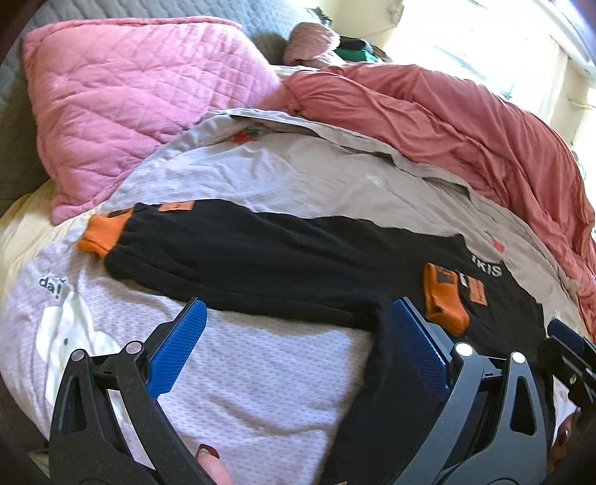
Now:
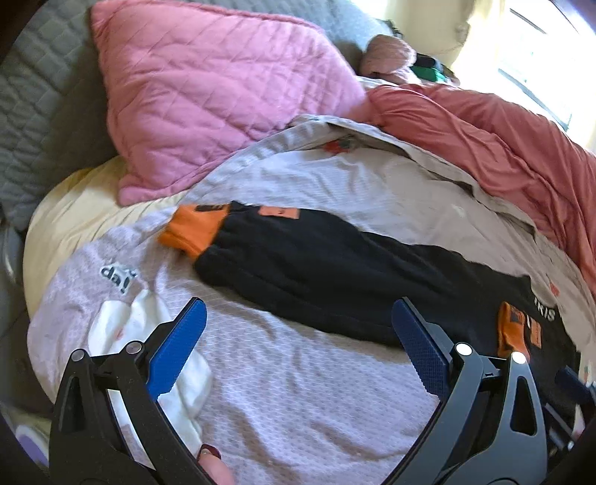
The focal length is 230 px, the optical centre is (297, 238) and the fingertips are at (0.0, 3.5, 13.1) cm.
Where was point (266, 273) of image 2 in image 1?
[160, 262]
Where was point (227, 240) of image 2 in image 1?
[128, 238]
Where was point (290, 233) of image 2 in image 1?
[182, 224]
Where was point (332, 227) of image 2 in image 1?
[222, 212]
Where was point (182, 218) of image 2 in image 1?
[95, 225]
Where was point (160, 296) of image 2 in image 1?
[81, 294]
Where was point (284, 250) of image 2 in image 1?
[176, 240]
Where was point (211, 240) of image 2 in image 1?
[116, 240]
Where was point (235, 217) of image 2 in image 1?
[136, 217]
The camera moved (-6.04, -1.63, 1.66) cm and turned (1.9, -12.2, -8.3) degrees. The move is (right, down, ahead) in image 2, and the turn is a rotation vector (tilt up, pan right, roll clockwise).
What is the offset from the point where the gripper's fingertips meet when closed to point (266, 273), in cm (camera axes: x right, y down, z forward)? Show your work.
Match in image 1: (160, 262)
Lens distortion: too large to triangulate
Depth by eye ≈ 18.6 cm
Right of the camera = (x − centre x) × depth ÷ focal length = (266 − 297) × 18.6 ÷ 230 = -2.5 cm
Down from the camera = (y − centre y) × depth ÷ focal length = (273 − 238) × 18.6 ÷ 230 = 2.8 cm
From the fingertips = (right, down, depth) − fingertips = (-2.5, 2.8, 18.6) − (0.0, 3.5, 13.1) = (-2.5, -0.7, 5.5) cm
Between the fingers? no
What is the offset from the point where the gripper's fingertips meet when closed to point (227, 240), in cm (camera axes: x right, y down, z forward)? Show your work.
Match in image 1: (128, 238)
Lens distortion: too large to triangulate
Depth by eye ≈ 19.2 cm
Right of the camera ≈ -6.0 cm
Down from the camera ≈ 0.2 cm
From the fingertips = (right, down, depth) − fingertips = (-6.0, 0.2, 19.2) − (0.0, 3.5, 13.1) = (-6.0, -3.3, 6.1) cm
Between the fingers? no
